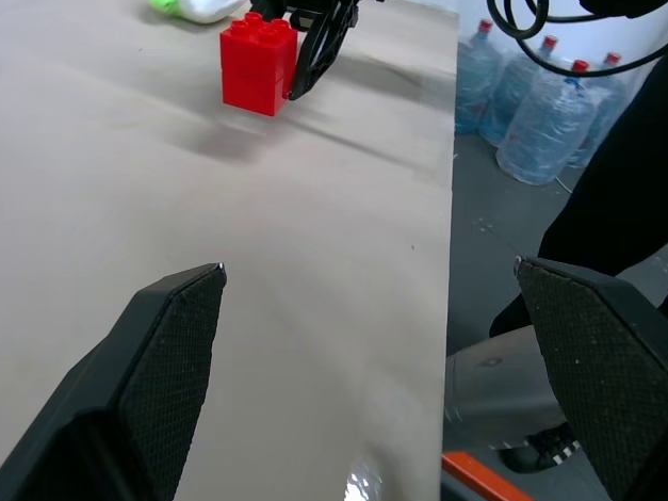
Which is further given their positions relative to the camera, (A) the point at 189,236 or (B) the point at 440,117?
(B) the point at 440,117

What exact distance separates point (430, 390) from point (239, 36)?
7.69 inches

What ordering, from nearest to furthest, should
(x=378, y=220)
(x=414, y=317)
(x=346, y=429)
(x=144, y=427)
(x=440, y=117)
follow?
(x=144, y=427), (x=346, y=429), (x=414, y=317), (x=378, y=220), (x=440, y=117)

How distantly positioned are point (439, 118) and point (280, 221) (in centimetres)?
19.3

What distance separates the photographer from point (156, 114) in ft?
0.895

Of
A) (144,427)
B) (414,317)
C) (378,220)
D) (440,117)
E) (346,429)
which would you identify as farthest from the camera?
(440,117)

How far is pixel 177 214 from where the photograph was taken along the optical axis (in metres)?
0.210

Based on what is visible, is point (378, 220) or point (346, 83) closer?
point (378, 220)

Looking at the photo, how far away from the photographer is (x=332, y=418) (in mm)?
149

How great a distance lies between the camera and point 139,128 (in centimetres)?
25.9

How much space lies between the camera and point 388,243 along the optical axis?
0.732ft

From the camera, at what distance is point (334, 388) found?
15.7cm

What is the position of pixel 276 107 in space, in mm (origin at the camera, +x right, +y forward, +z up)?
(-33, 239, 82)

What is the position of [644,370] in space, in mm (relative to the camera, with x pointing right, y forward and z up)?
(46, 62, -18)

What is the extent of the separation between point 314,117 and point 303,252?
0.140m

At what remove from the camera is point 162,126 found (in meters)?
0.265

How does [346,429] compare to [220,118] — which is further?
[220,118]

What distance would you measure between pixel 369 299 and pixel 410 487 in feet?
0.262

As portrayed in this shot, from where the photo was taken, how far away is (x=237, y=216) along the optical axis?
0.216 metres

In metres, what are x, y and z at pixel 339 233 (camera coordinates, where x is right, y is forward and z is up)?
(0.003, 0.221, 0.009)

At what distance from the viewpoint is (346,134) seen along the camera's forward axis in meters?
0.298

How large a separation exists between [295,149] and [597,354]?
8.97 inches

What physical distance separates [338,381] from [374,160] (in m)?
0.165
